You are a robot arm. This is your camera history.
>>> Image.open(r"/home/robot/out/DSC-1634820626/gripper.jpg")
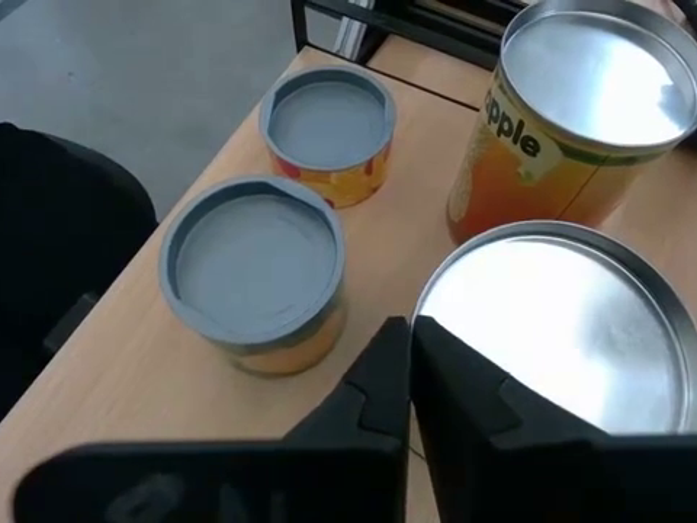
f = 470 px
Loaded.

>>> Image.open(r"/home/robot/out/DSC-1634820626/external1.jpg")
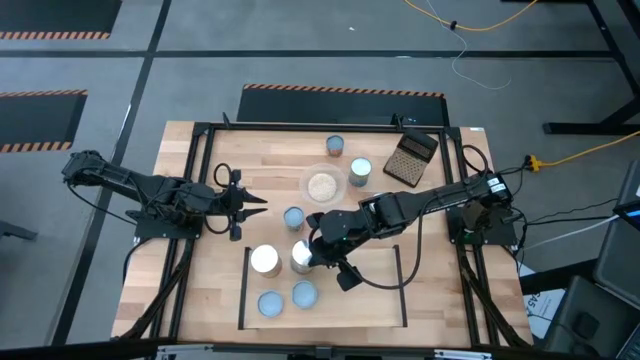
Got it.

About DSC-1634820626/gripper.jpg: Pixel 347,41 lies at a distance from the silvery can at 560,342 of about 361 mm.
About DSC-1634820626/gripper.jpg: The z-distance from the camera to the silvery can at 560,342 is 126 mm.
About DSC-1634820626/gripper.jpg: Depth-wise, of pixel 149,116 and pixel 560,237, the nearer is pixel 560,237.
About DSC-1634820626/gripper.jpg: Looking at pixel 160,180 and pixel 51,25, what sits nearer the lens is pixel 160,180.
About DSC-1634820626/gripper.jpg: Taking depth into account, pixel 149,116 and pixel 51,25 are 588 mm apart.
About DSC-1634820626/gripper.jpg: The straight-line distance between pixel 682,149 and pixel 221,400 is 459 mm.
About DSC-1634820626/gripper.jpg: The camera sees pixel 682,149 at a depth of 425 mm.
